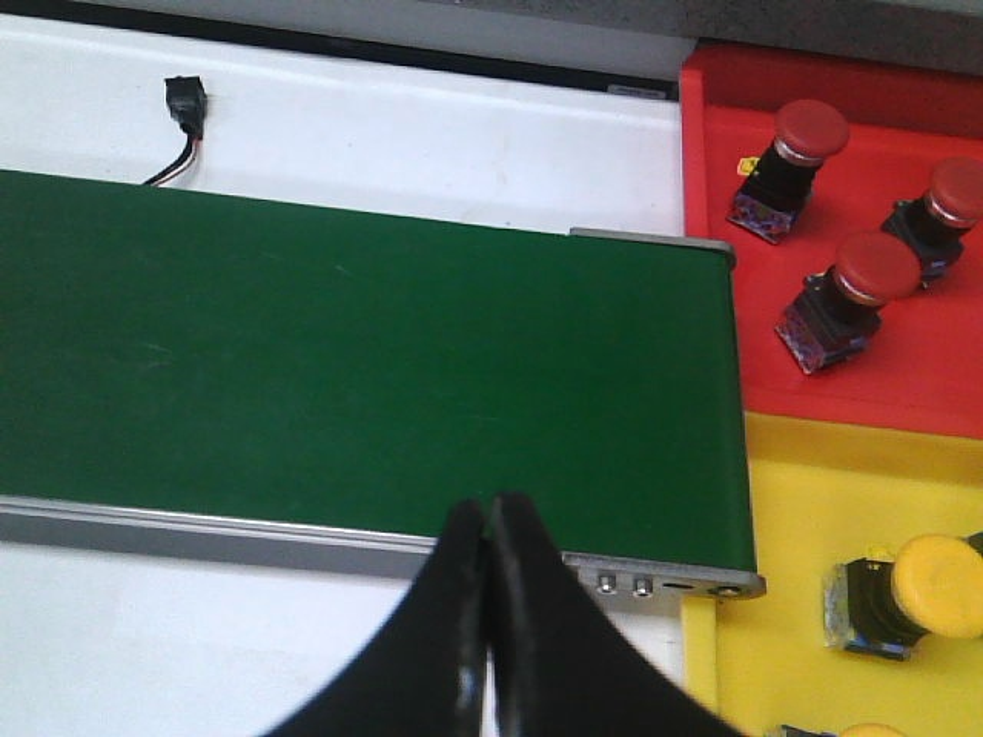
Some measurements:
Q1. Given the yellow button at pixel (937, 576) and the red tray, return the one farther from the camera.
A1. red tray

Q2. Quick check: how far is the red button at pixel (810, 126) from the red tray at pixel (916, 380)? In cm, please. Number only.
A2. 14.5

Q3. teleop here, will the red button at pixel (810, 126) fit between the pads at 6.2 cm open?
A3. Yep

